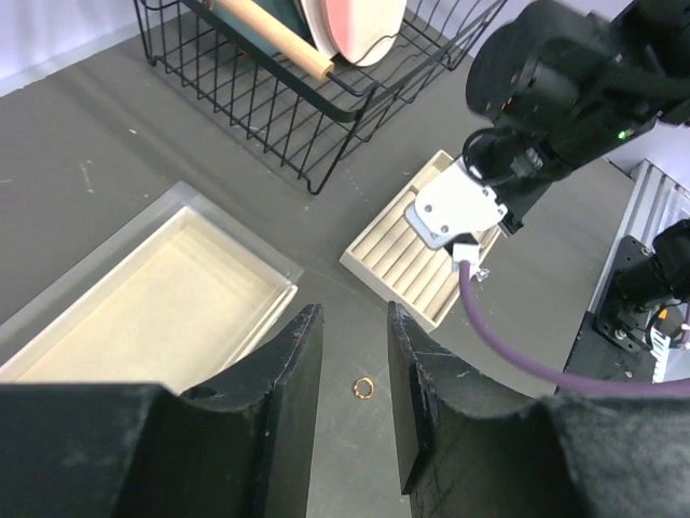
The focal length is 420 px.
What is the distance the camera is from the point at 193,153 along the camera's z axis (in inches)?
19.74

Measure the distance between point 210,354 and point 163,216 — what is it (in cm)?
12.7

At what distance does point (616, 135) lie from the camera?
0.269 metres

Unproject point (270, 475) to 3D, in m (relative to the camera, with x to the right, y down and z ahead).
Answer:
(-0.012, 0.032, 0.062)

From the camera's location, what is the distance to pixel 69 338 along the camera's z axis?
33.9 cm

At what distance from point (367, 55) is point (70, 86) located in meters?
0.401

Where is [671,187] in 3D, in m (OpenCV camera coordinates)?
(0.587, -0.132, 0.762)

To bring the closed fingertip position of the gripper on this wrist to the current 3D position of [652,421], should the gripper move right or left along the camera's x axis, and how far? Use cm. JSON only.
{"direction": "right", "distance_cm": 2.2}

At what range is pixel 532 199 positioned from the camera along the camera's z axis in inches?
14.10

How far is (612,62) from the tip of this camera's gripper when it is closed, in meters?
0.210

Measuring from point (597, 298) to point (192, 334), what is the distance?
0.538 meters

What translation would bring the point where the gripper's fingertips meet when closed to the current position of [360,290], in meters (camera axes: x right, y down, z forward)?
(0.011, 0.017, 0.339)

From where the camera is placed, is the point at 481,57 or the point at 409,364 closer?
the point at 409,364

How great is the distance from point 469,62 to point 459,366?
0.782 m

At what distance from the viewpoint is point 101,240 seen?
1.401ft

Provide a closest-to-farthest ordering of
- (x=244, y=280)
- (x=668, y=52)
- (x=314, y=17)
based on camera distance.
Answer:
(x=668, y=52), (x=244, y=280), (x=314, y=17)

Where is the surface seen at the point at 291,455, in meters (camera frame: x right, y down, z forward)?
(-0.011, 0.037, 0.080)

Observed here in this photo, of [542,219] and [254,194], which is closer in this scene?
[254,194]

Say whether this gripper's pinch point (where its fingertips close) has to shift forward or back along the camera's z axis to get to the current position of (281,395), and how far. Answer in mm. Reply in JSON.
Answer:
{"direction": "back", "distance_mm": 78}

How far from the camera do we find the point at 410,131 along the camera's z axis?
0.627 meters

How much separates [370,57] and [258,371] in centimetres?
65.2

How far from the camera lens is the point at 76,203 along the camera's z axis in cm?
43.4

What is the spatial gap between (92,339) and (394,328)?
1.058 feet

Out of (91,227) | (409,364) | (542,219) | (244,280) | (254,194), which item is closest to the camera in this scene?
(409,364)

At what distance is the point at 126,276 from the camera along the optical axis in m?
0.367

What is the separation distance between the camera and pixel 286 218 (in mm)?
501

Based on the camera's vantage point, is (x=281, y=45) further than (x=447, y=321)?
No
